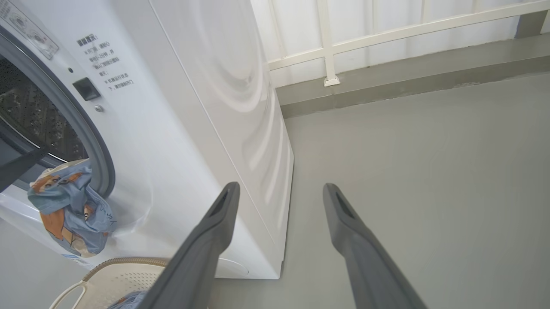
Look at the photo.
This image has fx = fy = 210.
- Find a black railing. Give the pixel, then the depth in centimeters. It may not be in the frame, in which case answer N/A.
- N/A
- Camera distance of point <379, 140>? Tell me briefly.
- It's 58.4 cm away.
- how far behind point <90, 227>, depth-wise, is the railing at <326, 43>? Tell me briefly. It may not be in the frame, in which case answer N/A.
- Something like 39.1 cm.
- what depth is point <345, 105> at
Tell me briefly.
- Around 73.8 cm.
